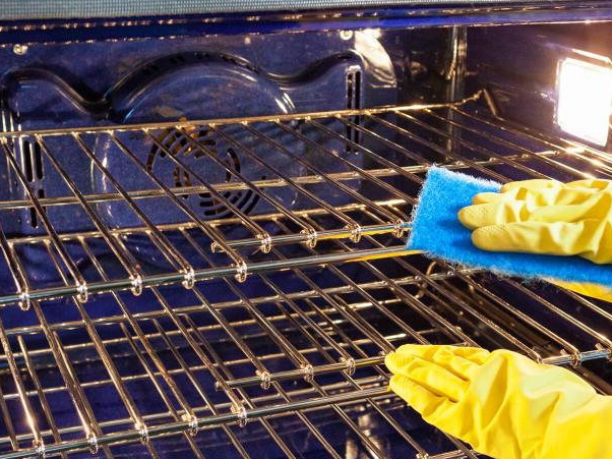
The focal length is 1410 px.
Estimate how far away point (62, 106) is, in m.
1.077
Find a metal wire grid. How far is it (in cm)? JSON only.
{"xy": [231, 230], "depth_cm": 117.1}
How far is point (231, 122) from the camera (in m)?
1.125
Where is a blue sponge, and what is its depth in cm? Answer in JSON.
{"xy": [463, 250], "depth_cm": 84.8}
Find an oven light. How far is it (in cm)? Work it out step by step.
Position in the image: (585, 99)
Endpoints: (579, 60), (591, 141)
Size in pixels = √((591 − 579)² + (141 − 60)²) = 82 px
Actual size ≈ 6.2 cm
Distance from the camera = focal length × actual size / size in pixels = 1410 × 6.2 / 82 = 106.6 cm
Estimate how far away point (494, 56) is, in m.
1.165
